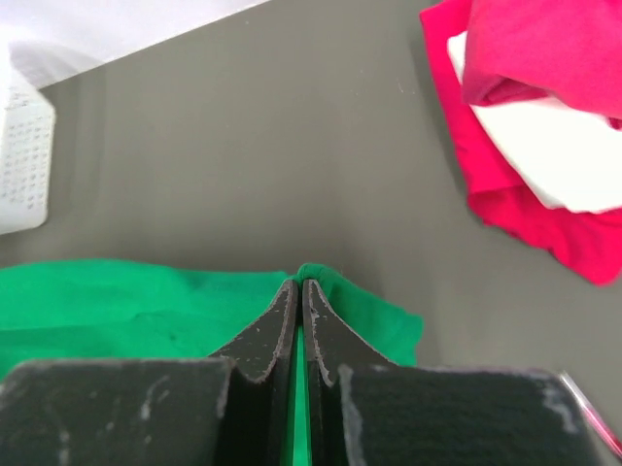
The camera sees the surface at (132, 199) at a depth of 19.8 in.
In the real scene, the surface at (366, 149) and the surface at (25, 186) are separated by 19.1 in, point to point.
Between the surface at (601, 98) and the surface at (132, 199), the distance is 19.5 in.
